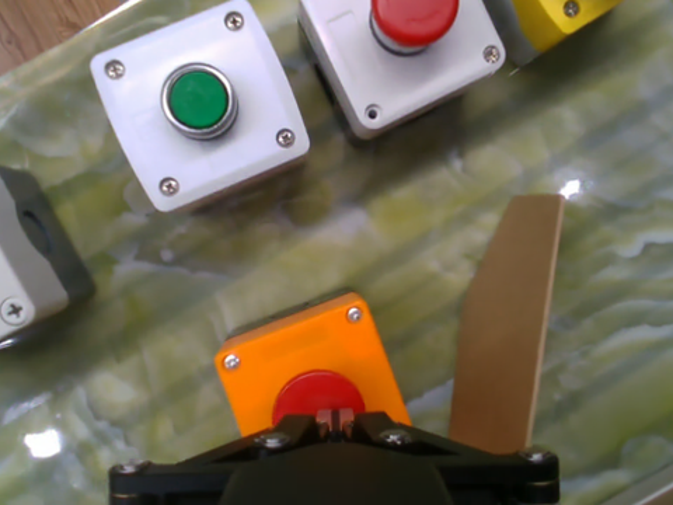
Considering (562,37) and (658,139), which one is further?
(658,139)

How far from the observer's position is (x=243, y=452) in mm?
134

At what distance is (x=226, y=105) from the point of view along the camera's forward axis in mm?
252

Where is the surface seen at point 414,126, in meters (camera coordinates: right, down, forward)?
(0.042, -0.068, 0.343)

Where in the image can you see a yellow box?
[560, 14]

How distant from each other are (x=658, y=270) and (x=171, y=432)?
28.2 cm

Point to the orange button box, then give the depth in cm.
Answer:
[271,369], 28.0 cm

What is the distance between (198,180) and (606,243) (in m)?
0.227

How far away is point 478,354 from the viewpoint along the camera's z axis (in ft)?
1.003

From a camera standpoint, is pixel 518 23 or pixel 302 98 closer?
pixel 518 23

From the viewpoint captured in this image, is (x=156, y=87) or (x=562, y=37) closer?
(x=156, y=87)

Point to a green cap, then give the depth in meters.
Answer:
(199, 105), 0.250 meters

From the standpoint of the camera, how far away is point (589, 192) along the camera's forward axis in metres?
0.350

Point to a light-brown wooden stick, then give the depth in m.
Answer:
(508, 323), 0.289 m

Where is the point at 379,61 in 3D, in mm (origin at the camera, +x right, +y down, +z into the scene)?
(18, -82, 271)

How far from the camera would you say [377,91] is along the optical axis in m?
0.272

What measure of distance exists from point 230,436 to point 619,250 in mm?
237

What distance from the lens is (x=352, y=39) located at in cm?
27.0

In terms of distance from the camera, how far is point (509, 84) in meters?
0.345

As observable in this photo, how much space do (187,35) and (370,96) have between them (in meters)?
0.080

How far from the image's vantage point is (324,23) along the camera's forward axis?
0.270m
